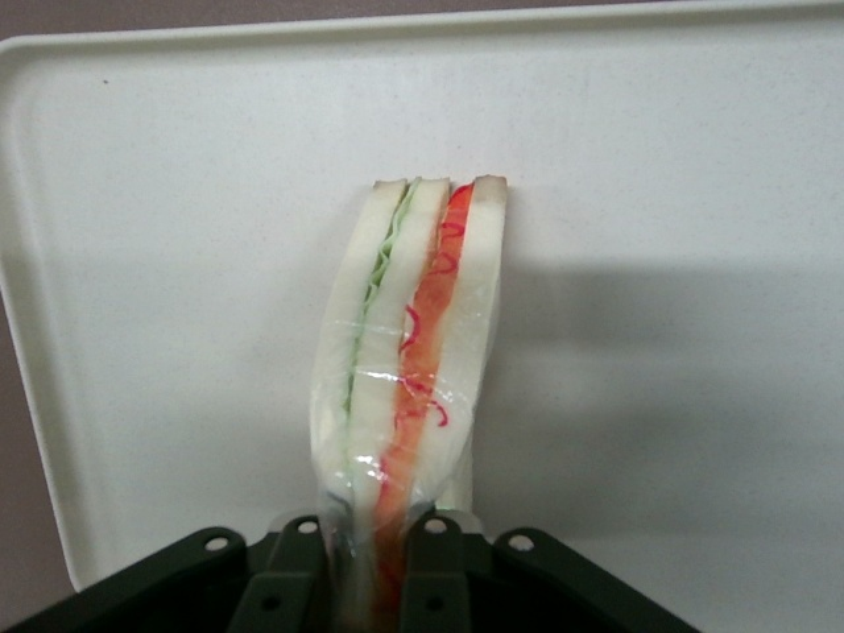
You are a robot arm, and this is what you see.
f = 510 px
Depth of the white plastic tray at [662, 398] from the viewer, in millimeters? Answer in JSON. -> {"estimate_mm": 201}
